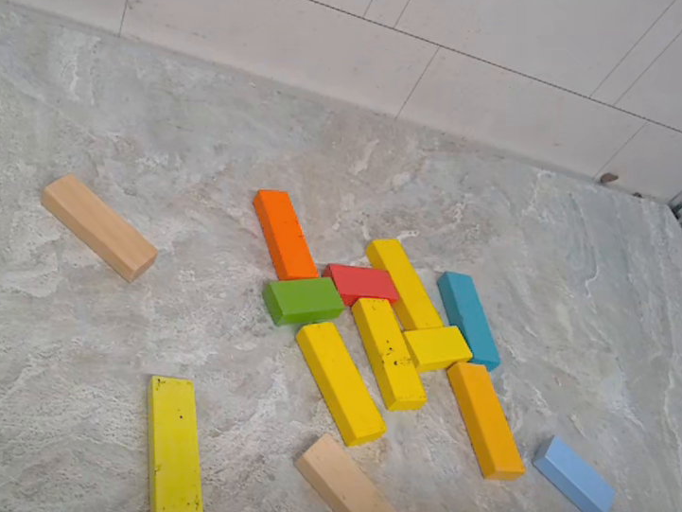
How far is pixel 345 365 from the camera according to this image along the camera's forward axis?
1.495ft

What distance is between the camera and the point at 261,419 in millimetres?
407

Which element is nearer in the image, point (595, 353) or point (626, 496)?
point (626, 496)

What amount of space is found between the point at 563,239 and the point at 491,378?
9.33 inches

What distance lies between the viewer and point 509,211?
71.7 centimetres

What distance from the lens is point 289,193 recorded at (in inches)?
22.14

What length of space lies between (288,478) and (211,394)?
2.79 inches

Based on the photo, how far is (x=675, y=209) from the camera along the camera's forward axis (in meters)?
0.969

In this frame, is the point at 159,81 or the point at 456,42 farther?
the point at 456,42

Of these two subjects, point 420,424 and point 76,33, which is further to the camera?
point 76,33

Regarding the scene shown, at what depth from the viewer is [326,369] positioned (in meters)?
0.446

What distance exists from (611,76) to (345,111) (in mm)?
307

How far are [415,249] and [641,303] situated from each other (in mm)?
277

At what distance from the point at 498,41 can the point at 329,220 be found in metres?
0.286

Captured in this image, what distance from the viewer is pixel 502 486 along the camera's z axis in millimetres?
481

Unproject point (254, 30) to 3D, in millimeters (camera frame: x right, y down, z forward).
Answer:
(-92, -202, 654)

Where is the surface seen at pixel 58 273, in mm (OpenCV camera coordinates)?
(-189, 11, 395)

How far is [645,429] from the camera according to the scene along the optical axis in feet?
1.991

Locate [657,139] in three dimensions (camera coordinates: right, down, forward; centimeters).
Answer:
(36.1, -11.9, 87.9)

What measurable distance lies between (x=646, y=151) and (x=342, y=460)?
641mm

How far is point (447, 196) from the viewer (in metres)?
0.678

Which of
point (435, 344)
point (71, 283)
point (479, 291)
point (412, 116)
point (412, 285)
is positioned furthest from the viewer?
point (412, 116)

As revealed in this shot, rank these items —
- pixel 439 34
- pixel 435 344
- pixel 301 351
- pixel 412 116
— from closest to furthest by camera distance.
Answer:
pixel 301 351 → pixel 435 344 → pixel 439 34 → pixel 412 116
